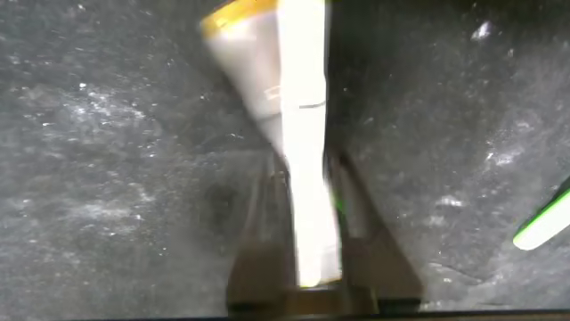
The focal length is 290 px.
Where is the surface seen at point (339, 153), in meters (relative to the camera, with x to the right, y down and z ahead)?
(0.025, -0.002, 0.118)

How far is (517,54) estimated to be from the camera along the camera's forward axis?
0.361 ft

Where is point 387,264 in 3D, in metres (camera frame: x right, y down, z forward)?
(0.027, 0.027, 0.072)

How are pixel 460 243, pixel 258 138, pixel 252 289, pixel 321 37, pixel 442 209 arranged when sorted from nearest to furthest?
1. pixel 252 289
2. pixel 321 37
3. pixel 258 138
4. pixel 442 209
5. pixel 460 243

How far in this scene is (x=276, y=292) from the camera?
0.066m

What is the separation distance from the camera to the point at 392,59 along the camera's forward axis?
104 millimetres

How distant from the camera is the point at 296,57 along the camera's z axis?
0.292ft

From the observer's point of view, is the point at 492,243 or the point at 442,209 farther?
the point at 492,243

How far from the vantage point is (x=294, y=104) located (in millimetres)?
99

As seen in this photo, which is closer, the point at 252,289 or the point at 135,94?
the point at 252,289

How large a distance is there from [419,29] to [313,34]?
0.040 m

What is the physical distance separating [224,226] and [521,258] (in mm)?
216

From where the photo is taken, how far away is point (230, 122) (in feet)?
0.355

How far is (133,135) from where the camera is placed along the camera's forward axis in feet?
0.344

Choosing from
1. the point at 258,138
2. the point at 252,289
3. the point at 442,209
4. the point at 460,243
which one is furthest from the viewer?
the point at 460,243

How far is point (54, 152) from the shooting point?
0.104 meters

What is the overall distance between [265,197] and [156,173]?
0.050 meters

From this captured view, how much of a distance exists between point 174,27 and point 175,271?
0.122 metres

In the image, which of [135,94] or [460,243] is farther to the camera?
[460,243]

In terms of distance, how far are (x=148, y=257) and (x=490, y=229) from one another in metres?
0.200

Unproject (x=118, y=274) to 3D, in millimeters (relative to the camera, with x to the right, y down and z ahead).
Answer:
(-83, 59, 146)

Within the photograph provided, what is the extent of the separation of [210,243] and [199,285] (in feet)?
0.120

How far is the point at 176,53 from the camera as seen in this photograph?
0.091 meters
